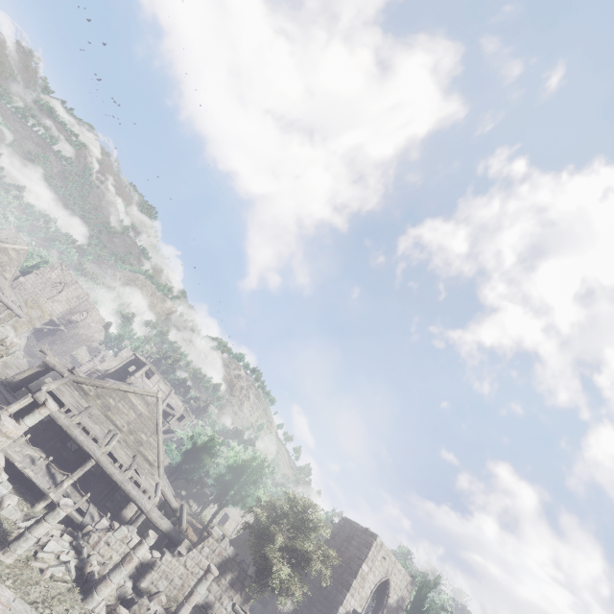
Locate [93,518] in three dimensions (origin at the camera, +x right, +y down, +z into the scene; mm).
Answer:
(-11321, 11219, 16281)

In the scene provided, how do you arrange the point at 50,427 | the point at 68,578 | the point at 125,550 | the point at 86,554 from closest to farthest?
the point at 68,578, the point at 86,554, the point at 125,550, the point at 50,427

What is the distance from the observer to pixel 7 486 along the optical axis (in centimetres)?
1305

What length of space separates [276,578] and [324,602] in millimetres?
9795

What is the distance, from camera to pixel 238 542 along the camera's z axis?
32000 mm

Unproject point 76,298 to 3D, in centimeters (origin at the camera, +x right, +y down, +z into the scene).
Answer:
(-3215, -114, 4278)

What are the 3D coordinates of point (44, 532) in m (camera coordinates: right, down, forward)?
(-9.73, 8.38, 11.38)

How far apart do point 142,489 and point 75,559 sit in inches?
185

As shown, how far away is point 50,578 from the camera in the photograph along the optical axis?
37.4 feet

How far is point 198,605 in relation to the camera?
51.5 ft

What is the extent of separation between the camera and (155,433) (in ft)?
65.7

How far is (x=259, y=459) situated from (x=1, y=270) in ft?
98.5

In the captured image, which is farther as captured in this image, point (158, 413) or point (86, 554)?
point (158, 413)

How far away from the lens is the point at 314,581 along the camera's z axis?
77.7 ft

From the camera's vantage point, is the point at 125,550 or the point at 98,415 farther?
the point at 98,415

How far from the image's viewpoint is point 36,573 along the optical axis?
11203 millimetres

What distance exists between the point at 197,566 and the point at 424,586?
68.9ft

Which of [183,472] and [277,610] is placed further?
[183,472]

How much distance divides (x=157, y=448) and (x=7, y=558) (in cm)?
922

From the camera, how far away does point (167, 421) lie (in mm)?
38000

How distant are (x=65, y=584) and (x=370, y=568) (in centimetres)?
2005

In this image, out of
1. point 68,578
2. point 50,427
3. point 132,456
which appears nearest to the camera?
point 68,578

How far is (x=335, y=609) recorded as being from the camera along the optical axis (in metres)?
21.1
